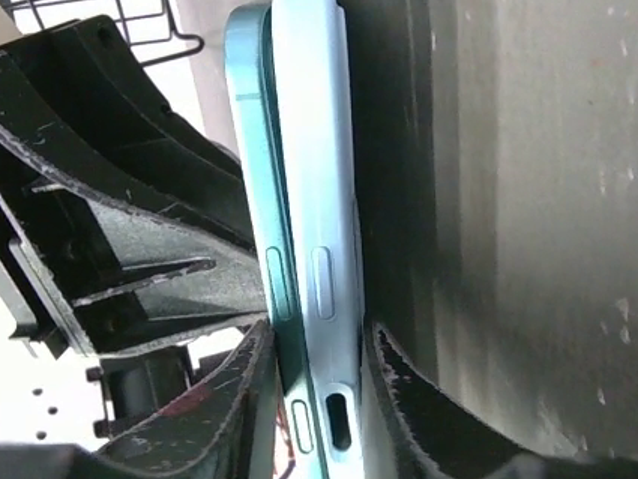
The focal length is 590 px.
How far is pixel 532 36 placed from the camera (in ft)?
0.285

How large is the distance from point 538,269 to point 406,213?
0.057 metres

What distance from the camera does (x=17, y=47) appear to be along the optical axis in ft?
0.616

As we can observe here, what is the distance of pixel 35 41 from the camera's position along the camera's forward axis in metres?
0.194

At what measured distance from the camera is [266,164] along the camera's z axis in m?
0.125

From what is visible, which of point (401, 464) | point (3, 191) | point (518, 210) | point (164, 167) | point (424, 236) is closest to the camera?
point (401, 464)

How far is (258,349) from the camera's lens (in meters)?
0.119

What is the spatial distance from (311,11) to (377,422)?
3.00 inches

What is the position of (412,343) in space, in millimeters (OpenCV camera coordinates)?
(28, 31, 175)

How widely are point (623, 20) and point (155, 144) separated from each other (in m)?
0.164

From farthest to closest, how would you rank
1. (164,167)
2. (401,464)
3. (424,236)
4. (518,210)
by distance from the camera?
(164,167) > (424,236) > (518,210) > (401,464)

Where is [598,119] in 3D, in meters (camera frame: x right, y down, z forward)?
(0.037, -0.016, 0.077)

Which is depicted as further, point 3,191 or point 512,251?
point 3,191

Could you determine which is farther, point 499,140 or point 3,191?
point 3,191

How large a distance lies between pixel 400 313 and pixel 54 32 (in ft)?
0.478

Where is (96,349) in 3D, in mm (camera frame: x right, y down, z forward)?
(-74, 37, 198)

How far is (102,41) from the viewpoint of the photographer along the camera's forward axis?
20.5 centimetres

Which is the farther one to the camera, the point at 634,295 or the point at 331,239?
the point at 331,239

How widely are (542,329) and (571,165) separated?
3.3 centimetres

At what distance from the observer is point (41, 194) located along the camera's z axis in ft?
0.607

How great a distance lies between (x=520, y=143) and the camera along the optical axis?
0.316ft

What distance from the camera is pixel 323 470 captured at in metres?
0.146
